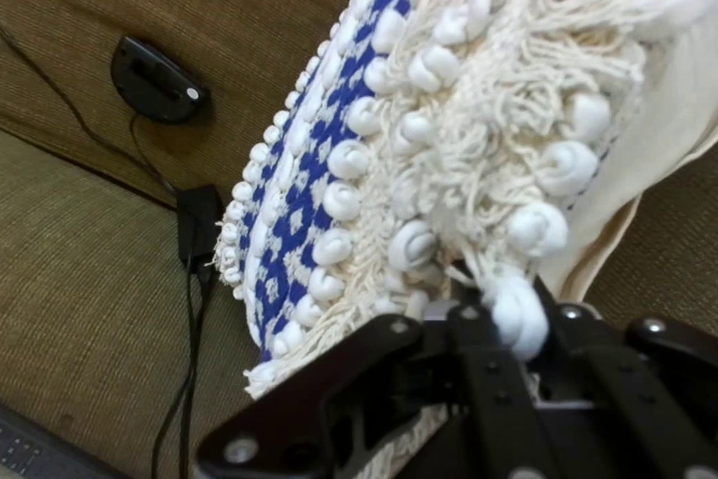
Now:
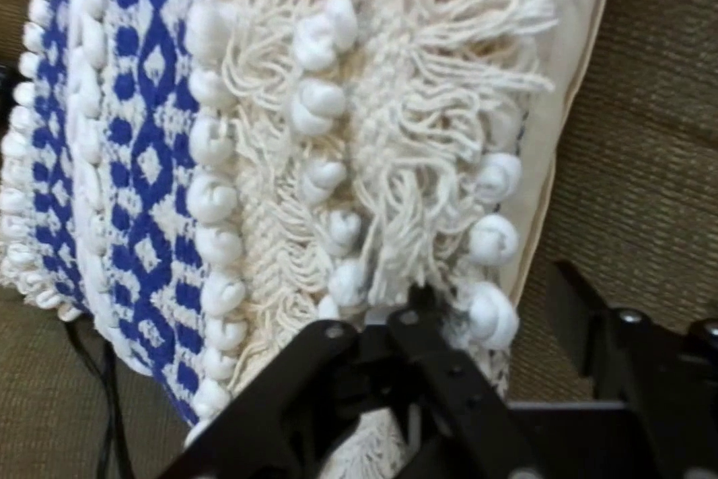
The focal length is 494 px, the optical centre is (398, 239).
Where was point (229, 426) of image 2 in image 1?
on the gripper
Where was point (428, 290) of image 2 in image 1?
moved
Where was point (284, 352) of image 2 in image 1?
on the gripper
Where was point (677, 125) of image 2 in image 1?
hidden
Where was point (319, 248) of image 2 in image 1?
hidden
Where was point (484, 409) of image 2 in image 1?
on the gripper
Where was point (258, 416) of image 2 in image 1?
on the gripper
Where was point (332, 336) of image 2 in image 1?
on the gripper
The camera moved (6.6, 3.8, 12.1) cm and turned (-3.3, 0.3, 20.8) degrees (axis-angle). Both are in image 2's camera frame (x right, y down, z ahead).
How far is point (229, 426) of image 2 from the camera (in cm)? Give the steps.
Same point in image 1: it moves with the camera, so can't triangulate
Estimated depth ≈ 8.8 cm
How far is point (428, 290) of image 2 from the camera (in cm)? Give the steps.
Same point in image 1: it moved, so can't triangulate
Estimated depth ≈ 14.3 cm
